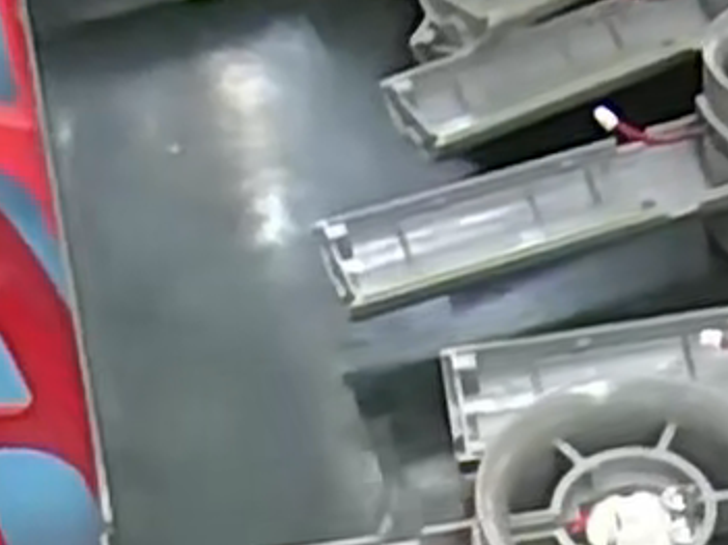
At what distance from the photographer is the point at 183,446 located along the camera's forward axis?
0.381m

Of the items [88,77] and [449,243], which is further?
[88,77]

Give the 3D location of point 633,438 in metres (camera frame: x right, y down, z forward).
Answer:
(0.053, 0.033, 0.296)

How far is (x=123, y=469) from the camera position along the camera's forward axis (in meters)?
0.379

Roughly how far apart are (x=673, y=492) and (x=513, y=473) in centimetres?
3.1

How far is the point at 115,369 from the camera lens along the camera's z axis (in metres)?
0.394

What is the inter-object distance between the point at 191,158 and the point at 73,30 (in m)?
0.100

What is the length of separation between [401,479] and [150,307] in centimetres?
8.8

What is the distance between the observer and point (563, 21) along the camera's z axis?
44.3 centimetres

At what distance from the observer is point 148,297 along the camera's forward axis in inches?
16.25

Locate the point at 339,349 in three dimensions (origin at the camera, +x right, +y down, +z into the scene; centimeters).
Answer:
(-0.6, 2.0, 39.4)

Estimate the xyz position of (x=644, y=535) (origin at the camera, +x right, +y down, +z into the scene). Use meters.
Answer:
(0.052, 0.049, 0.280)

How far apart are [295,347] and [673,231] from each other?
0.102 m

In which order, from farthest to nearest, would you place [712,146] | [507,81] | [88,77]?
[88,77]
[507,81]
[712,146]

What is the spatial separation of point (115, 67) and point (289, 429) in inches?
7.32

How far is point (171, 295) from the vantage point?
414mm

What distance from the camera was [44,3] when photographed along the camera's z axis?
21.15 inches

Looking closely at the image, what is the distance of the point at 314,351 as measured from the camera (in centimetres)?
39.4

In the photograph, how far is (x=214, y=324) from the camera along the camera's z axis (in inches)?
16.00

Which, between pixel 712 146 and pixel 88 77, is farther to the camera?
pixel 88 77

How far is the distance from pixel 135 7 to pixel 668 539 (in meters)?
0.320

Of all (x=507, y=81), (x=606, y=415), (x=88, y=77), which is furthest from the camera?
(x=88, y=77)

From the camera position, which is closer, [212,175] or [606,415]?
[606,415]
